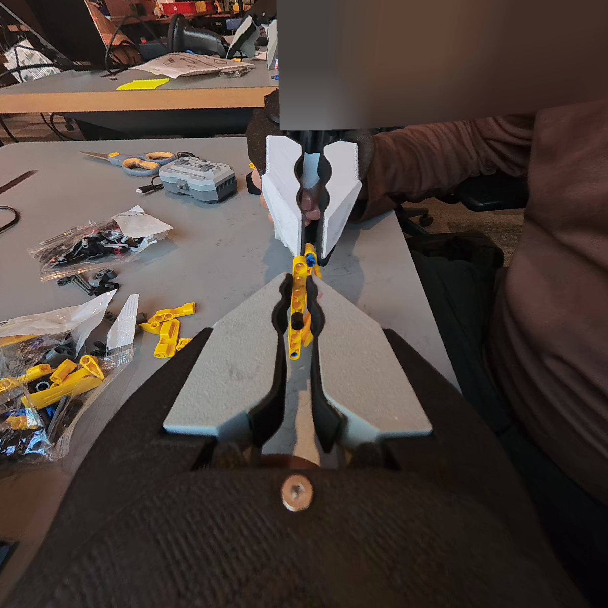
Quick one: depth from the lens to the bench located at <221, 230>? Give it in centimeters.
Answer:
It's 32.4 centimeters away.
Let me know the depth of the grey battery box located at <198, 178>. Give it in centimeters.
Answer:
34.7 centimeters from the camera.
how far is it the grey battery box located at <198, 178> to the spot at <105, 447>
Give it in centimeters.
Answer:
About 35.8 centimeters apart.
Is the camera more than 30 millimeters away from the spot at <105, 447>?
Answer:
yes
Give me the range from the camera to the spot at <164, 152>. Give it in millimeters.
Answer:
Depth: 473 millimeters.
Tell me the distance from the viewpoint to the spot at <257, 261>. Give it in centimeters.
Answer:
Around 28.4 centimeters.
